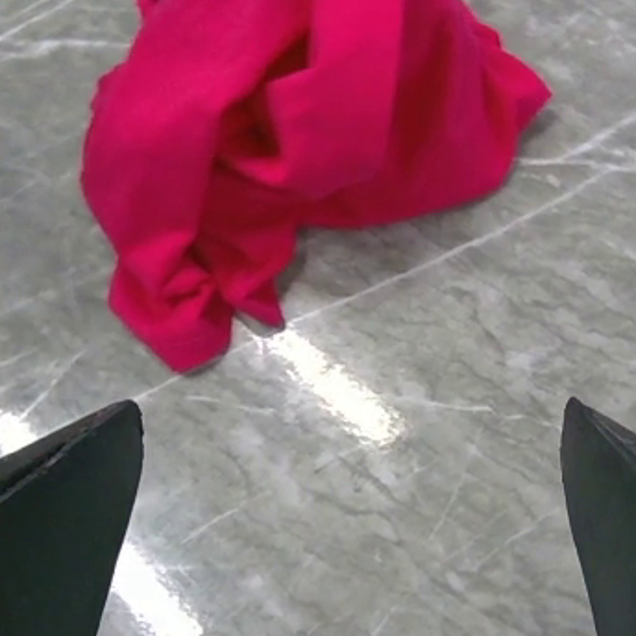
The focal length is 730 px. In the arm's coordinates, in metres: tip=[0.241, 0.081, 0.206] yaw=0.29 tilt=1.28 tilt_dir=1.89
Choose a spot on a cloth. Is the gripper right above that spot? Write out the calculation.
Cloth: at (307, 80)
Where the gripper would land: (404, 544)
Error right in the image ≈ -0.032 m
Error up in the image ≈ 0.173 m
Image right, in the arm's axes = (cos(yaw), sin(yaw)) = (cos(0.29), sin(0.29)) = (0.958, 0.286)
Image up, in the arm's axes = (-sin(yaw), cos(yaw)) = (-0.286, 0.958)
Move = error right * image right + error up * image up = -0.032 * (0.958, 0.286) + 0.173 * (-0.286, 0.958) = (-0.080, 0.157) m
New position = tip + move = (0.241, 0.081) + (-0.080, 0.157) = (0.161, 0.238) m
Length of the move = sqrt((-0.080)^2 + 0.157^2) = 0.176 m
Lined up (within 0.02 m)? 0.176 >= 0.02, so no
